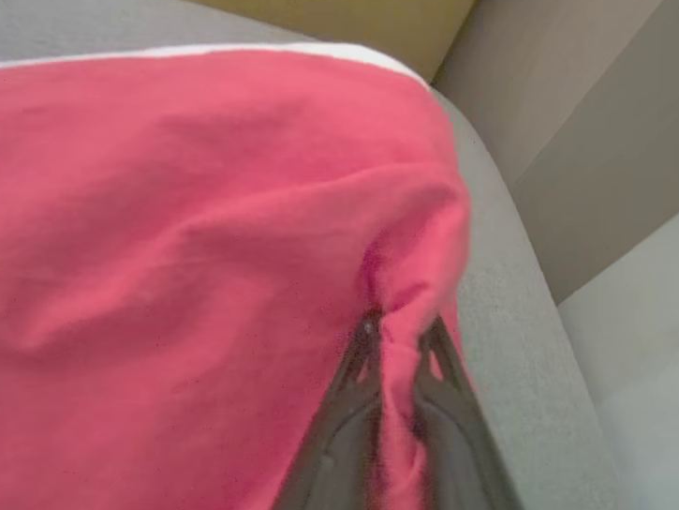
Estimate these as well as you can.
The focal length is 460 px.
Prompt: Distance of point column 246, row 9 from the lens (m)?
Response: 0.432 meters

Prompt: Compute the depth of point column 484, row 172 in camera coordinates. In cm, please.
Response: 36.6 centimeters

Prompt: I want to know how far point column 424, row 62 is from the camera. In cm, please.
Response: 49.2 centimeters

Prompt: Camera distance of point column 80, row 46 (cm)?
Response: 27.2 centimeters

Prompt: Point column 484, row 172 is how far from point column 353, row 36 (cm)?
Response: 19.7 centimeters

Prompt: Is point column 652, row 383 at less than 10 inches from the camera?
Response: nope

